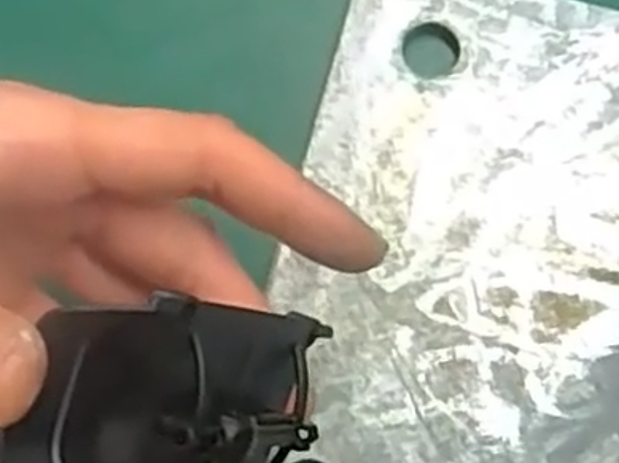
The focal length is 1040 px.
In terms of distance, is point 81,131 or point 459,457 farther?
point 459,457

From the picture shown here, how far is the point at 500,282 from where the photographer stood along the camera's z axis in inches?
11.94

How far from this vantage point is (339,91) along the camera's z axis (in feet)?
1.064

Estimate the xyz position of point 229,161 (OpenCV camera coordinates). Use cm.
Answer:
(-1.8, -1.5, 23.9)

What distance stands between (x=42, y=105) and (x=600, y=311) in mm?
165

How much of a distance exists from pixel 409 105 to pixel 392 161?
0.061 feet

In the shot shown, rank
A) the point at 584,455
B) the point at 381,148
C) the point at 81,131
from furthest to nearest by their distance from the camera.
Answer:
1. the point at 381,148
2. the point at 584,455
3. the point at 81,131

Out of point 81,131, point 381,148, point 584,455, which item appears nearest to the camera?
point 81,131

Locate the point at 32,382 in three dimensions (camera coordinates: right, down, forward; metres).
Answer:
(-0.045, 0.025, 0.172)

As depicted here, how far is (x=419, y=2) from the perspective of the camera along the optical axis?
0.332 m

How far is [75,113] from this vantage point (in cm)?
23.3

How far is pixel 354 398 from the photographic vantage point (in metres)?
0.295

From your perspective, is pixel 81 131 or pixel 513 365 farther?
pixel 513 365

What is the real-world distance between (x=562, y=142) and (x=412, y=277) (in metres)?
0.063

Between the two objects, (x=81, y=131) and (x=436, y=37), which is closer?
(x=81, y=131)

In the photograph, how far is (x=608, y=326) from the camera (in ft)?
0.975

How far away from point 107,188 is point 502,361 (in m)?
0.125

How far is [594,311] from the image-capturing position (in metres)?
0.299

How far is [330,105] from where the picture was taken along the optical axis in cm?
32.4

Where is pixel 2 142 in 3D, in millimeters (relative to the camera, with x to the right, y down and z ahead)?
(-63, -18, 226)

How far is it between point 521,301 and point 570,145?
0.170 ft

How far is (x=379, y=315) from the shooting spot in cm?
30.2

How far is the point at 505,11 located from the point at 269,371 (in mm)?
157
